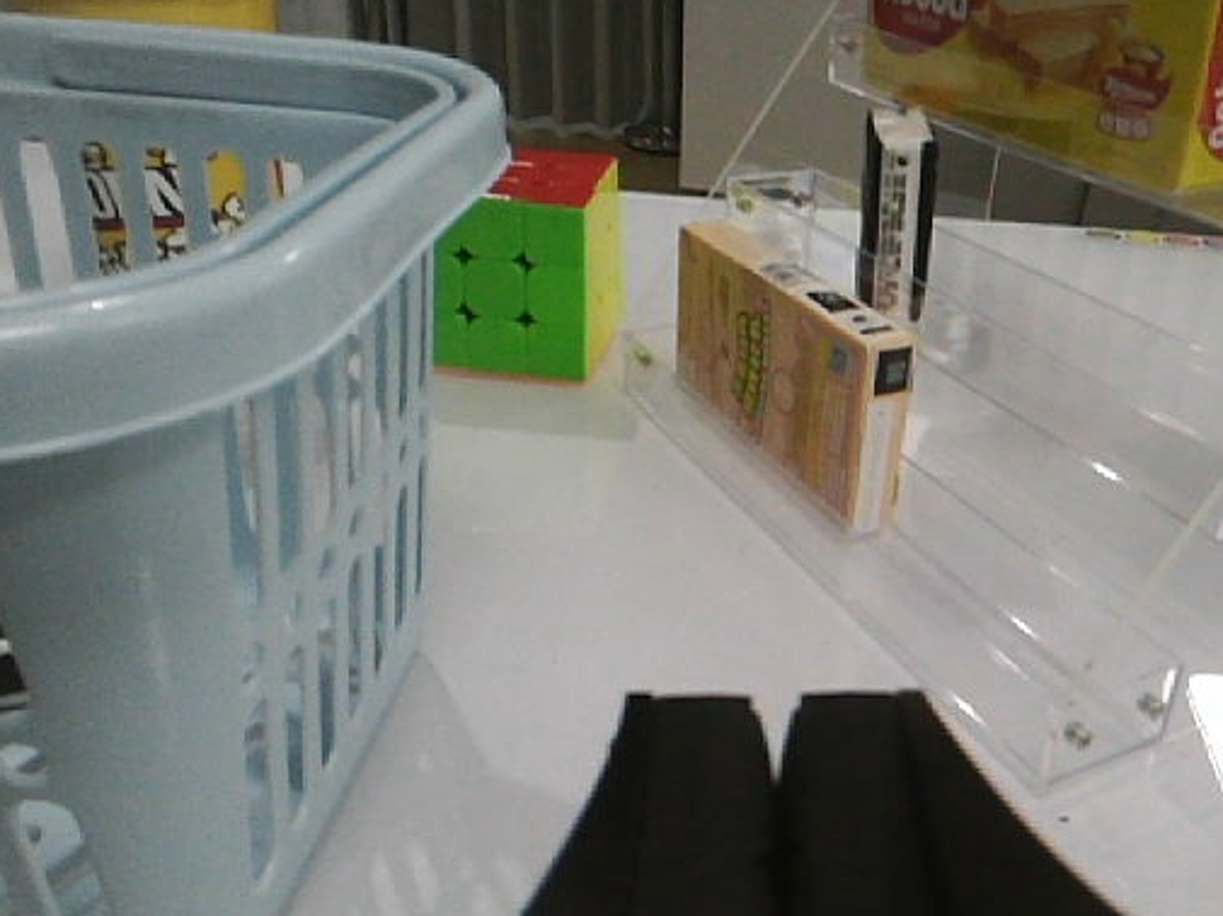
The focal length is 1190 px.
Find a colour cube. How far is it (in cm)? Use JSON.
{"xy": [529, 265], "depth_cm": 56.8}
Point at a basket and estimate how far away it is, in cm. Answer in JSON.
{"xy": [146, 769], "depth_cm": 23.8}
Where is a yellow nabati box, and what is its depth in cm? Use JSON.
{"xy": [1110, 39], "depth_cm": 42.5}
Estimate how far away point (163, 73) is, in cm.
35.4
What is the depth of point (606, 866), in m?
0.09
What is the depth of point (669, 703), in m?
0.11
